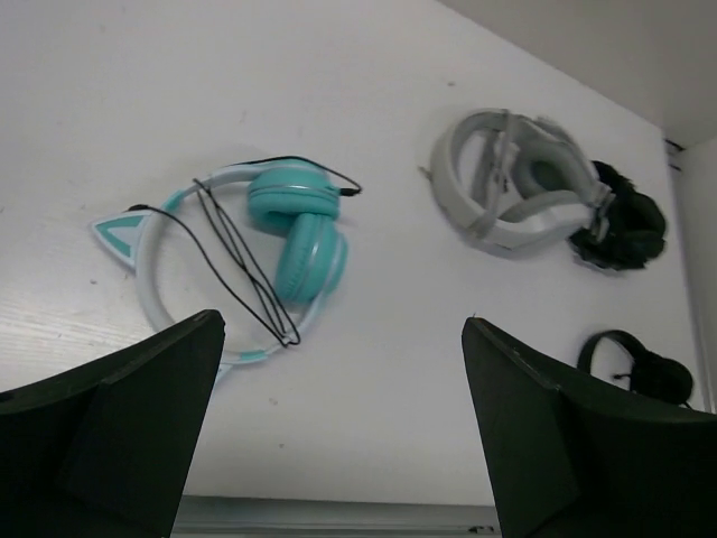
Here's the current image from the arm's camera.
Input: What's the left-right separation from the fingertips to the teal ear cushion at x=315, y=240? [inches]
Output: Approximately 1.3 in to the left.
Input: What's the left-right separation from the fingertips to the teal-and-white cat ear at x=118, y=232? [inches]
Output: Approximately 7.8 in to the left.
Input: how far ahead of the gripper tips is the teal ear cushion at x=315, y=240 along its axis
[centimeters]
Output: 18.9 cm ahead.
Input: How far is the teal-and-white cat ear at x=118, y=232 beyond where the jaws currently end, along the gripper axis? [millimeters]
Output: That'd be 176 mm.
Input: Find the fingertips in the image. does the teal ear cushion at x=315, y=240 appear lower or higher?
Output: In the image, the teal ear cushion at x=315, y=240 appears higher than the fingertips.
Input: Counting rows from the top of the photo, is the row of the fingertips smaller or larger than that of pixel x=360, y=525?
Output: The row number is smaller for the fingertips.
